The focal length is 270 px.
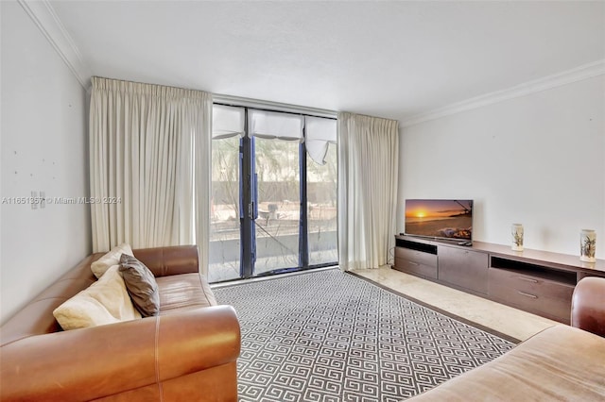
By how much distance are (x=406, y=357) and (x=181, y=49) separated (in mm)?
3125

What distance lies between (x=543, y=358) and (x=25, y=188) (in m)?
2.89

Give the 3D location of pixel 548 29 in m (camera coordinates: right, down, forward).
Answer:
(1.92, -1.34, 2.14)

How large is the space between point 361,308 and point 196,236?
213 centimetres

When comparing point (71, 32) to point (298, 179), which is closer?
point (71, 32)

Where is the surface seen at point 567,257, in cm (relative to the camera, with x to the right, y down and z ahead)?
(273, 58, 283)

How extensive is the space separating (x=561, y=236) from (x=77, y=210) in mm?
4951

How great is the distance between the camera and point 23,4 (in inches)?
61.3

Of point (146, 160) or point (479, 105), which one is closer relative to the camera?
point (146, 160)

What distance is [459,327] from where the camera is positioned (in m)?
2.49

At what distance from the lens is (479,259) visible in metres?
3.25

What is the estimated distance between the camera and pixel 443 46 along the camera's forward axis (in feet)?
7.79

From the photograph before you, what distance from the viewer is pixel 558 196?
3.02 metres

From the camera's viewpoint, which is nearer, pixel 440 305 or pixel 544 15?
pixel 544 15

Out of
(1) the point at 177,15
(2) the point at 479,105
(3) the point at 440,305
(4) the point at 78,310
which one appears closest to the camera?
(4) the point at 78,310

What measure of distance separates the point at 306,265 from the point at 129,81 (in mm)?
3376

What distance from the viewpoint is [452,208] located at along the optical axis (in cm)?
381

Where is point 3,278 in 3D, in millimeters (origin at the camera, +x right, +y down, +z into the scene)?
(-1468, 383, 1348)

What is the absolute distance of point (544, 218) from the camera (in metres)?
3.12

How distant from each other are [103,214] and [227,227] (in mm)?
1417

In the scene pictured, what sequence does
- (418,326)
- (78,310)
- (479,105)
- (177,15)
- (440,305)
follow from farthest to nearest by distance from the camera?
(479,105) → (440,305) → (418,326) → (177,15) → (78,310)

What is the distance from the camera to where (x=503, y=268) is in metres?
3.07

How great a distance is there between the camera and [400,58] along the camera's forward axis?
8.49 ft
